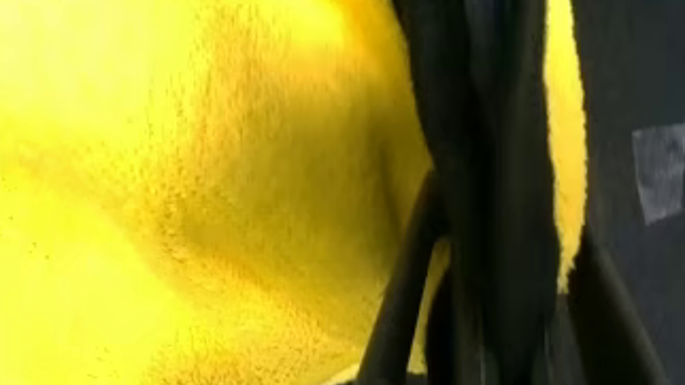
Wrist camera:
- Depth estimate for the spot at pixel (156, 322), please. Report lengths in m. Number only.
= 0.153
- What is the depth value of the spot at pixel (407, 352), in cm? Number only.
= 9.5
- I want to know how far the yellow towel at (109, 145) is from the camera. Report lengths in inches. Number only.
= 5.9
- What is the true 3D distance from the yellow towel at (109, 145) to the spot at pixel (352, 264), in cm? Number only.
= 5.7
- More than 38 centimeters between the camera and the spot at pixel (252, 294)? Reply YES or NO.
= NO.
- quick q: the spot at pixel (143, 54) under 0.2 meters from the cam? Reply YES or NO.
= YES.
